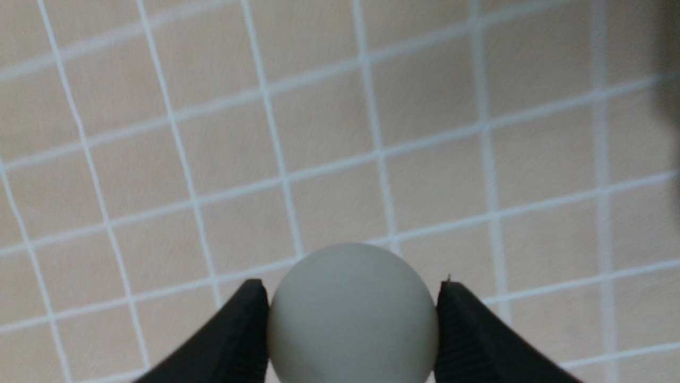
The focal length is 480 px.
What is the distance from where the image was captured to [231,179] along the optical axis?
0.823 ft

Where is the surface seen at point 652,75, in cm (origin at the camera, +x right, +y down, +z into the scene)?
(14.4, -5.7, 22.3)

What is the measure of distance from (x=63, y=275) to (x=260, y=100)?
0.15m

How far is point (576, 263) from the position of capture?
24.4cm

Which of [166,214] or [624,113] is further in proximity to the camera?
[166,214]

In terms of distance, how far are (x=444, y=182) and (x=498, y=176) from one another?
26 millimetres

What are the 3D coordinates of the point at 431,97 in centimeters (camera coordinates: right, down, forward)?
(4.4, -4.9, 23.5)

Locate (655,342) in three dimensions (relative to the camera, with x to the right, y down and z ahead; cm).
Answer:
(16.1, 7.4, 24.7)

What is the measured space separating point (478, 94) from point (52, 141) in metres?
0.22

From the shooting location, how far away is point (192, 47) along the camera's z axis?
0.24 metres

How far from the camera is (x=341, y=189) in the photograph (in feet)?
0.81

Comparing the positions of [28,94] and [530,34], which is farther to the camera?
[28,94]

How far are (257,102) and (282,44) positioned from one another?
0.03m

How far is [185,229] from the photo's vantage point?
257 millimetres

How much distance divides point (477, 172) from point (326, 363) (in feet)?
0.56

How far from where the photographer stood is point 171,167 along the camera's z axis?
25.3cm

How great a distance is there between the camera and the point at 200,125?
24.8 cm

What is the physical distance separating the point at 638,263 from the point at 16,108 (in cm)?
33.1

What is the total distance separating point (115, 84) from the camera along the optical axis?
248mm

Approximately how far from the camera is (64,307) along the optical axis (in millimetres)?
268

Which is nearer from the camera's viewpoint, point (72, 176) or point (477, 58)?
point (477, 58)
